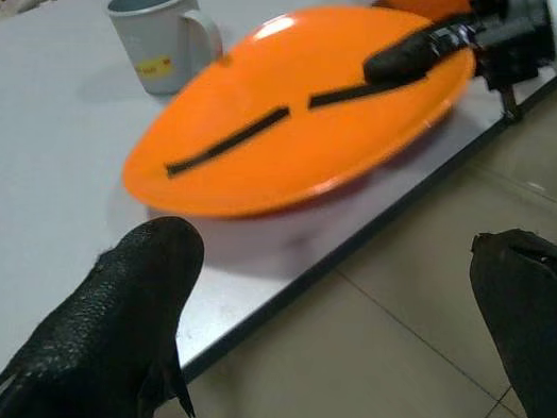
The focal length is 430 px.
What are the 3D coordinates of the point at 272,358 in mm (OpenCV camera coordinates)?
(-10, 300, 875)

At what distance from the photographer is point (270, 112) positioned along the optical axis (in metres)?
0.326

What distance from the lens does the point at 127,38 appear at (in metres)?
0.376

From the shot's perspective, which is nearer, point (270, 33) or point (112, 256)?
point (112, 256)

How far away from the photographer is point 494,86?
0.765 ft

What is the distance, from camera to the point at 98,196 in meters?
0.311

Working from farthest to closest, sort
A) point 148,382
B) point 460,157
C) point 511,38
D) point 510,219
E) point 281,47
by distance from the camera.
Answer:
1. point 510,219
2. point 281,47
3. point 460,157
4. point 511,38
5. point 148,382

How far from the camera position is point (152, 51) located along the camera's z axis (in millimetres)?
381

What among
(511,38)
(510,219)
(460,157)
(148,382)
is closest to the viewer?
(148,382)

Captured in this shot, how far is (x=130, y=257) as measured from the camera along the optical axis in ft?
0.248

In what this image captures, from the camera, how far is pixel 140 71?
0.394 meters

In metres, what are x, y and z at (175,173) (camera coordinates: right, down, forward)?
(-0.068, -0.023, 0.294)

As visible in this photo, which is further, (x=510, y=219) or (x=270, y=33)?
(x=510, y=219)

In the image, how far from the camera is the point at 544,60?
8.53 inches

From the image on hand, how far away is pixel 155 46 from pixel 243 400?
0.687 m

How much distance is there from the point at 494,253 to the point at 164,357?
0.067m

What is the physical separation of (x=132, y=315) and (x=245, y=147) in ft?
0.795

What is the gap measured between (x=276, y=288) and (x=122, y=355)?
16.2 cm

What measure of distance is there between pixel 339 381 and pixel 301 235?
0.676 m

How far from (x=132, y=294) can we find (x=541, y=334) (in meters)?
0.068

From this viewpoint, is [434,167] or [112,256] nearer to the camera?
[112,256]

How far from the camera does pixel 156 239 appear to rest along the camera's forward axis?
0.270ft

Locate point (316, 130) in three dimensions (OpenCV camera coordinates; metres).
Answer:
(0.026, -0.052, 0.292)
